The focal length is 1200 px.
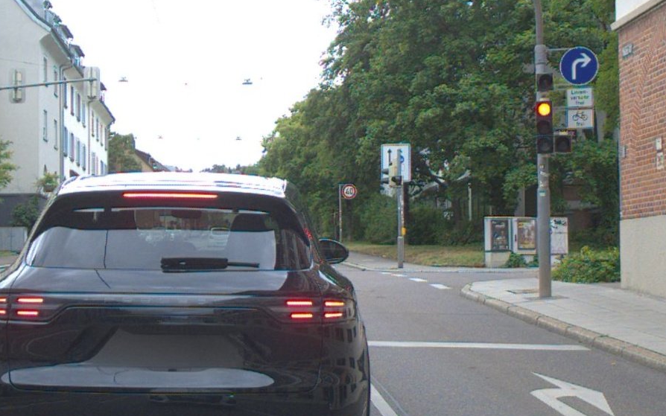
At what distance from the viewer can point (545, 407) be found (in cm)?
956

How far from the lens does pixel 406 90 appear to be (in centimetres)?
4420

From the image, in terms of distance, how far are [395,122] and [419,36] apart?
123 inches

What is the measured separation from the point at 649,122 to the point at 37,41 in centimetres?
5370

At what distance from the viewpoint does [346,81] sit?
5370 cm

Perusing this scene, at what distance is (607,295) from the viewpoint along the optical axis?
752 inches

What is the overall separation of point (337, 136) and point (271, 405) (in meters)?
50.6

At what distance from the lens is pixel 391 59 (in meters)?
44.3

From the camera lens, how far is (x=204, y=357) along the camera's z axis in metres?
5.23

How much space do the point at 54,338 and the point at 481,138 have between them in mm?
35964

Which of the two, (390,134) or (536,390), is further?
(390,134)

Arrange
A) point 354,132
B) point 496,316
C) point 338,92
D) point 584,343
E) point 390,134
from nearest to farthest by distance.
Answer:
point 584,343 → point 496,316 → point 390,134 → point 354,132 → point 338,92

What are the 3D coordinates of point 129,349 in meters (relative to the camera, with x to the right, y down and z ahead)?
(-0.90, 0.59, 5.27)

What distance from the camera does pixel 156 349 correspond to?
5.28 m

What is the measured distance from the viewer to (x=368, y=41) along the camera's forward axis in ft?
169

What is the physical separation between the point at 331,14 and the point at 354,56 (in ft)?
13.4

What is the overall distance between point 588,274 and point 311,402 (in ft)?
59.9

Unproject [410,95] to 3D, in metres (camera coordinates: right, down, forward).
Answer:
(2.82, -3.92, 44.00)

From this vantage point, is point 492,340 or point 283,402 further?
point 492,340

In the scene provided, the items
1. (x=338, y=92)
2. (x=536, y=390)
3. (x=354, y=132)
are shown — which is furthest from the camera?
(x=338, y=92)

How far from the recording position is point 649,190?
62.7 feet

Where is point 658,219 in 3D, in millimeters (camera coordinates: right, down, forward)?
(4962, 164, 18748)

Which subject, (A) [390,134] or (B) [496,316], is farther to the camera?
(A) [390,134]
